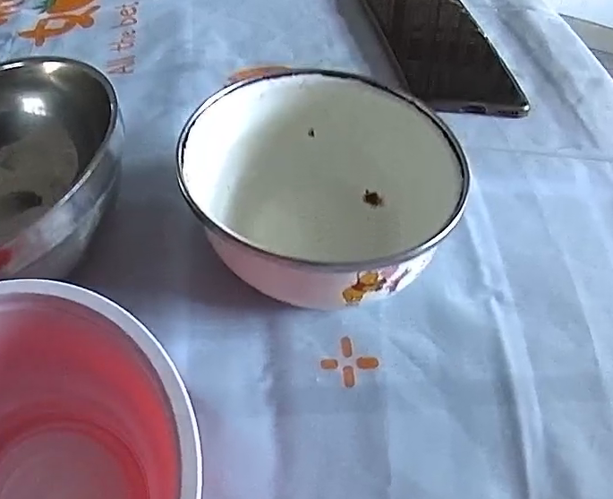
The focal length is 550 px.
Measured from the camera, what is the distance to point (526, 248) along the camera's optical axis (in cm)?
24.2

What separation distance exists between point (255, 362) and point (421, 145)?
0.362 ft

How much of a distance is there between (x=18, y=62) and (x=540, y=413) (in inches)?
10.47

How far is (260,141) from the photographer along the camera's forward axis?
0.242 meters

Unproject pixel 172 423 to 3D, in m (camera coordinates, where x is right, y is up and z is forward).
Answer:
(-0.031, -0.041, 0.122)

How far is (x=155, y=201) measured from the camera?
0.247m

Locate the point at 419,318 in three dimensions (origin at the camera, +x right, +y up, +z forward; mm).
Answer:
(45, -25, 215)

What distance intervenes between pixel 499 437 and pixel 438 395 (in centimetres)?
2.9

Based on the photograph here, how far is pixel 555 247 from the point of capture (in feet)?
0.802

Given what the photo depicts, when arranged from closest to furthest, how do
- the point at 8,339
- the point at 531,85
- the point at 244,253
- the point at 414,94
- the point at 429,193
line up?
the point at 8,339 < the point at 244,253 < the point at 429,193 < the point at 414,94 < the point at 531,85

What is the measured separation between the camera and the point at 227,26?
34.8 centimetres

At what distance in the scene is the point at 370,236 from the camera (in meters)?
0.240

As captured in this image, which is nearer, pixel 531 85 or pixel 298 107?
pixel 298 107

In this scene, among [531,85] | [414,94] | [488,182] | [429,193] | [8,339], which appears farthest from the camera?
[531,85]

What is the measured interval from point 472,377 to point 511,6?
0.332 m

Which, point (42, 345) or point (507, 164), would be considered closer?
point (42, 345)

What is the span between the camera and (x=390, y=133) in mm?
233

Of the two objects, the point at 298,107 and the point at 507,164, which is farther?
the point at 507,164

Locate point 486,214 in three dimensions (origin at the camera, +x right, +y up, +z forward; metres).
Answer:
(0.085, 0.020, 0.252)

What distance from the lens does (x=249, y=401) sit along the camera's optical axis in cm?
18.9

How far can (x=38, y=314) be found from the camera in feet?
0.475

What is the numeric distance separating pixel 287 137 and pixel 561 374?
0.502 ft

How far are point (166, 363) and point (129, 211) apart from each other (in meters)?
0.131
